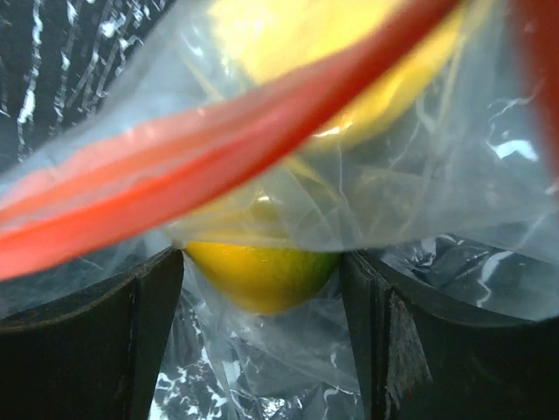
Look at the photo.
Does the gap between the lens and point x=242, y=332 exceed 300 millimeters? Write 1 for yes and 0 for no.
0
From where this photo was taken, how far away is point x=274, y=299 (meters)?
Roughly 0.140 meters from the viewpoint.
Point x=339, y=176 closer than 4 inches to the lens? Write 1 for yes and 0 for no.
0
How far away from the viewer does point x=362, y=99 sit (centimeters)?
15.7 centimeters.
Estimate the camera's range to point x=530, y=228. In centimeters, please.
13.5 centimeters.
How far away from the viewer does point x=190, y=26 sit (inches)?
Around 7.8 inches.
